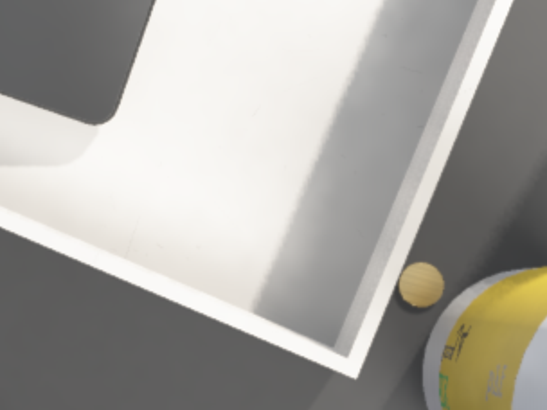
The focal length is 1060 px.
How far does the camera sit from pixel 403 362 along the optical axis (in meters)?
0.441

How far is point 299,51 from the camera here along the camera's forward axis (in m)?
0.449

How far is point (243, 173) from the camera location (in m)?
0.444

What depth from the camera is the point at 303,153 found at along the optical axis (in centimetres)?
44.5

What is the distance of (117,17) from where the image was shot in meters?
0.422

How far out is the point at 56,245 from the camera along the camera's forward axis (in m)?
0.369

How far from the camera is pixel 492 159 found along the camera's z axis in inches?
17.67

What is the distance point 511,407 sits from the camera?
287 millimetres
